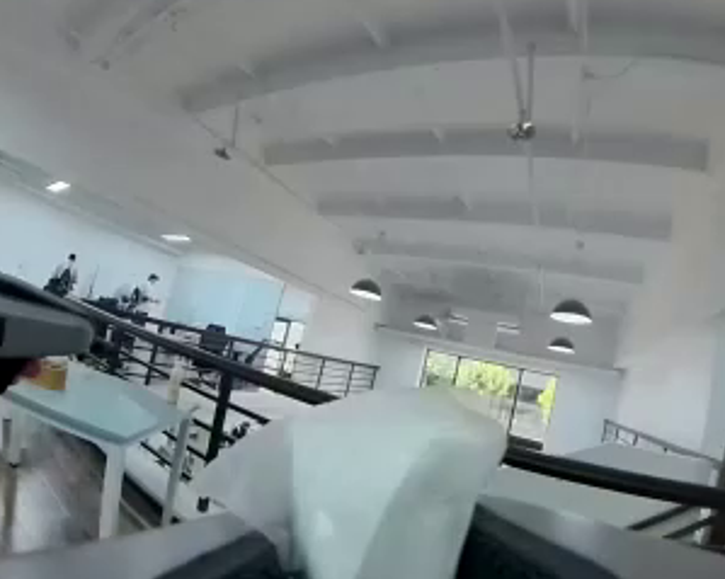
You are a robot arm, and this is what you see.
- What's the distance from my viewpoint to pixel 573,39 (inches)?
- That's 78.1 in.
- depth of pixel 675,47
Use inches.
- About 63.6 in from the camera.
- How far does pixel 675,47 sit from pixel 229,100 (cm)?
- 398.5 cm
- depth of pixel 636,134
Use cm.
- About 271.7 cm.
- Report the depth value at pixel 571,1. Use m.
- 1.751 m, roughly.
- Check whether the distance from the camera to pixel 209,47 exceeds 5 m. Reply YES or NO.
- NO.
